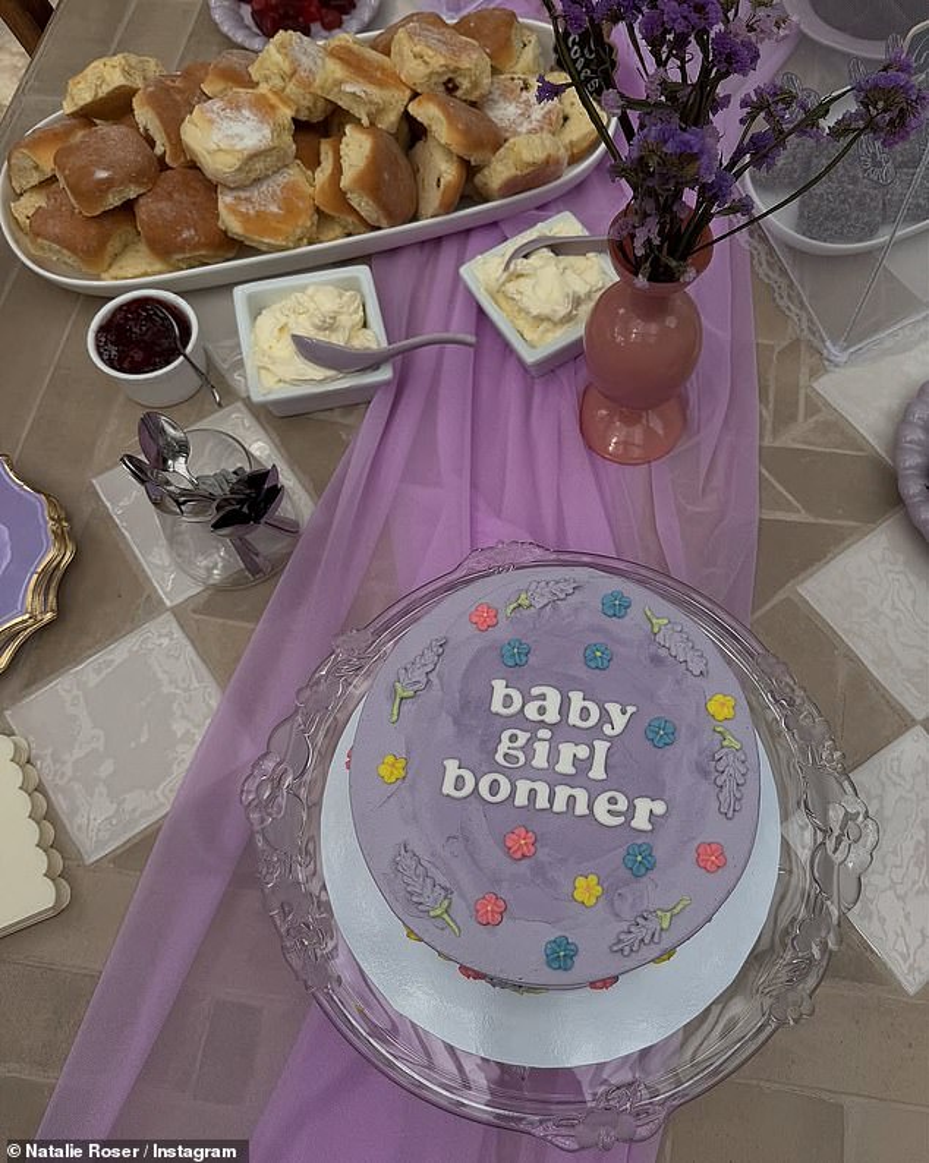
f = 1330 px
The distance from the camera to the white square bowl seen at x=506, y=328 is 0.85 m.
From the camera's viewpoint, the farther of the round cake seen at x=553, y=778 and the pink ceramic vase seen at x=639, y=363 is the pink ceramic vase.
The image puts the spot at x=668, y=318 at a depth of 0.76 m.
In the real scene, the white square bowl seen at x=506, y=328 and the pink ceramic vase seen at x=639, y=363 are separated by 0.11 m, point to point.
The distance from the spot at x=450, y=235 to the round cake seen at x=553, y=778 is 0.43 m.
